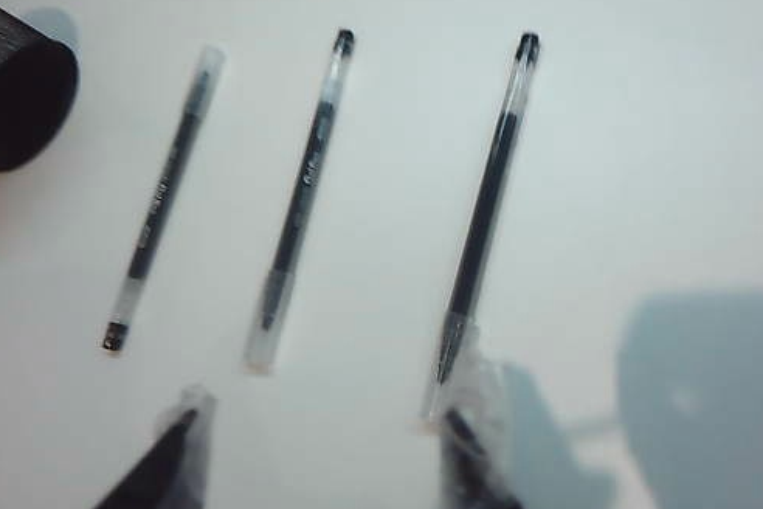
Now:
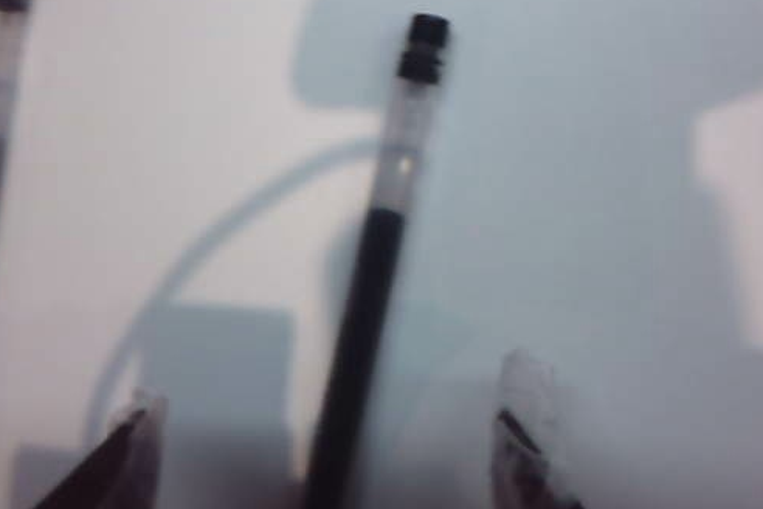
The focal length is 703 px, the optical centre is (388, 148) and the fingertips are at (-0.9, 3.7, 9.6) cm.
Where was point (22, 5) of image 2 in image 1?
[349, 52]
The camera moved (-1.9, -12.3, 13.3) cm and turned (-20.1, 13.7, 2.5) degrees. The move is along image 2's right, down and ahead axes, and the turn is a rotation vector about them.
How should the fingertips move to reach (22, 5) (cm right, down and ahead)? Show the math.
In image 1: (349, 52)
Lens distortion: small
Without the rotation = (349, 52) rotated by (20.1, -13.7, -2.5) degrees = (146, -231)
Parallax in y = -231 - 5 = -236 px
Pixels from centre = -231 - 148 = -379 px
Depth = (focal length * move down - pixels from centre * move ahead) / parallax = (703 * (-12.3) - (-379) * 13.3) / (-236) = (-8646.9 - (-5040.7)) / (-236) = -3606.2 / (-236) = 15.3 cm
Right of the camera = (x - centre x) * depth / focal length = (22 - 388) * 15.3 / 703 = -8.0 cm
Down from the camera = (y - centre y) * depth / focal length = (5 - 148) * 15.3 / 703 = -3.1 cm
From the fingertips = (right, down, depth) - fingertips = (-8.0, -3.1, 15.3) - (-0.9, 3.7, 9.6) = (-7.1, -6.8, 5.7) cm
Between the fingers? no
